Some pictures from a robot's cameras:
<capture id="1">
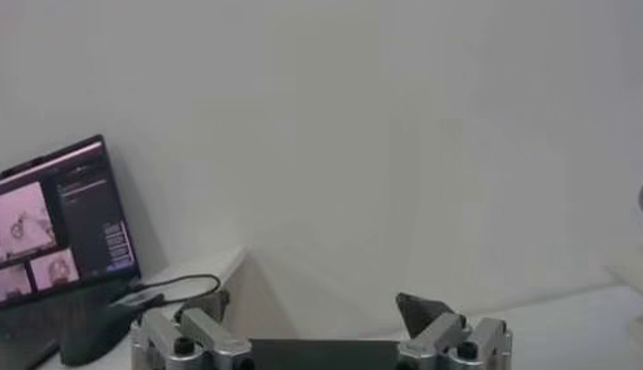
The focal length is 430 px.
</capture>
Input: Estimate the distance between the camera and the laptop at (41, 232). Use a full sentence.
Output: Relative to the camera, the laptop at (41, 232) sits at a depth of 74.6 cm.
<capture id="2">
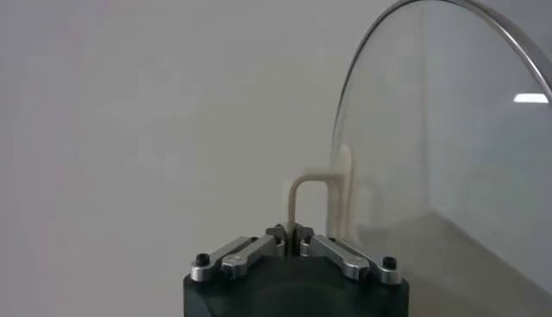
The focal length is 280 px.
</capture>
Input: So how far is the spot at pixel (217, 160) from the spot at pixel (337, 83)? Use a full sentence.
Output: As the crow flies, the spot at pixel (217, 160) to the spot at pixel (337, 83) is 30.0 cm.
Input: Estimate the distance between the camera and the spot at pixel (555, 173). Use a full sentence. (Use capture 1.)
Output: Judging by eye, the spot at pixel (555, 173) is 63.4 cm from the camera.
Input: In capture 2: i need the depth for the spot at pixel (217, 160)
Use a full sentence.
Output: The picture puts the spot at pixel (217, 160) at a depth of 62.4 cm.
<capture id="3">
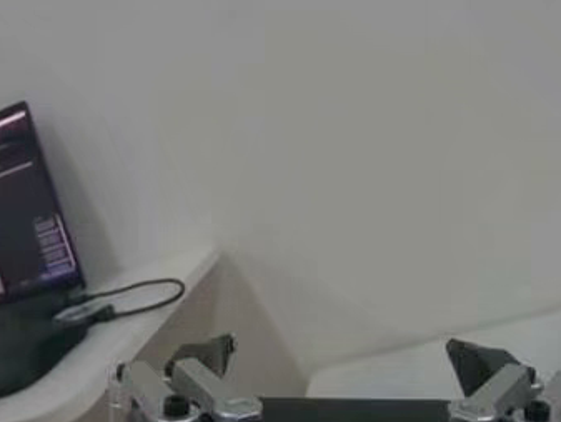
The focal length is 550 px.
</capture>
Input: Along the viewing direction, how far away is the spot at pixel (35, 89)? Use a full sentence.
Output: Relative to the camera, the spot at pixel (35, 89) sits at a depth of 75.0 cm.
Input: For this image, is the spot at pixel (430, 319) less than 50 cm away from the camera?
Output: no
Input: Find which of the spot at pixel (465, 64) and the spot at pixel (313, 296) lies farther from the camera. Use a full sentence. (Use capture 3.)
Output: Between the spot at pixel (465, 64) and the spot at pixel (313, 296), the object deeper in the scene is the spot at pixel (313, 296).
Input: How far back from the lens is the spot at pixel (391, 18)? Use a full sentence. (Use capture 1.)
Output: The distance from the camera to the spot at pixel (391, 18) is 63.2 cm.
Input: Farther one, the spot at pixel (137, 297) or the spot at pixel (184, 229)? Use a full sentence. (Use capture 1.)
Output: Comparing the spot at pixel (137, 297) with the spot at pixel (184, 229), the object at greater depth is the spot at pixel (184, 229).
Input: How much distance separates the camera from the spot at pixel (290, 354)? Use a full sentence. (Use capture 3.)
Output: The depth at the spot at pixel (290, 354) is 76.1 cm.
